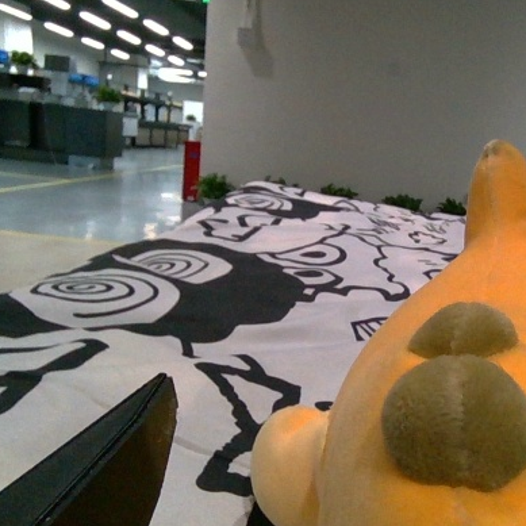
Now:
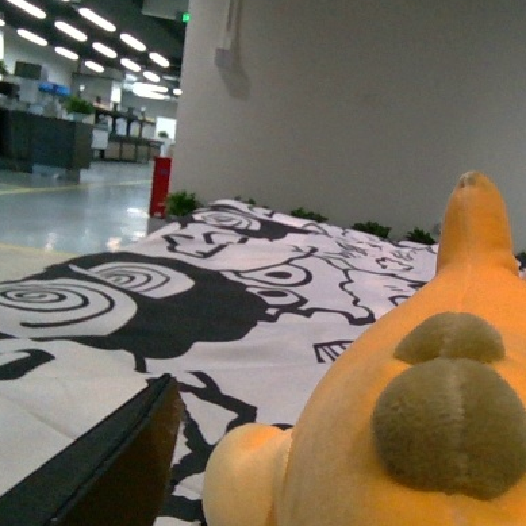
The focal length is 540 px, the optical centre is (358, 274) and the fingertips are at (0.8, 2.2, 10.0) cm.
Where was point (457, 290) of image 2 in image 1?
[483, 265]
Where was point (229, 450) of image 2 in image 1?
[271, 433]
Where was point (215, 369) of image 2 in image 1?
[258, 351]
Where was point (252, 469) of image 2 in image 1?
[293, 452]
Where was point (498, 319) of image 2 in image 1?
[523, 296]
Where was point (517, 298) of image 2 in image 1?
out of view
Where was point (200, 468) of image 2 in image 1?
[249, 447]
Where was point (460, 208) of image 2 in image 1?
[484, 180]
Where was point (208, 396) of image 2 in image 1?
[254, 378]
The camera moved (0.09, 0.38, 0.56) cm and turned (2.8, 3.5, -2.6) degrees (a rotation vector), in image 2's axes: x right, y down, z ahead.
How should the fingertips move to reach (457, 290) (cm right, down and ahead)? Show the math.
In image 1: (483, 265)
Lens distortion: small
Without the rotation = (483, 265) rotated by (-2.8, -3.5, 2.6) degrees = (448, 296)
Parallax in x = 448 - 457 = -9 px, too small to triangulate
Depth by eye ≈ 18.2 cm
Right of the camera = (x - centre x) × depth / focal length = (457 - 358) × 18.2 / 540 = 3.3 cm
Down from the camera = (y - centre y) × depth / focal length = (290 - 274) × 18.2 / 540 = 0.5 cm
Offset = (right, down, depth) - fingertips = (3.3, 0.5, 18.2) - (0.8, 2.2, 10.0) = (2.5, -1.7, 8.2) cm
Between the fingers? no
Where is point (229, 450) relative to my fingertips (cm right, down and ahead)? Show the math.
In image 1: (271, 433)
Lens distortion: small
Without the rotation = (271, 433) rotated by (-2.8, -3.5, 2.6) degrees = (227, 459)
Parallax in y = 459 - 450 = 9 px, too small to triangulate
Depth by eye ≈ 17.9 cm
Right of the camera = (x - centre x) × depth / focal length = (229 - 358) × 17.9 / 540 = -4.3 cm
Down from the camera = (y - centre y) × depth / focal length = (450 - 274) × 17.9 / 540 = 5.8 cm
Offset = (right, down, depth) - fingertips = (-4.3, 5.8, 17.9) - (0.8, 2.2, 10.0) = (-5.1, 3.6, 7.9) cm
Between the fingers? no
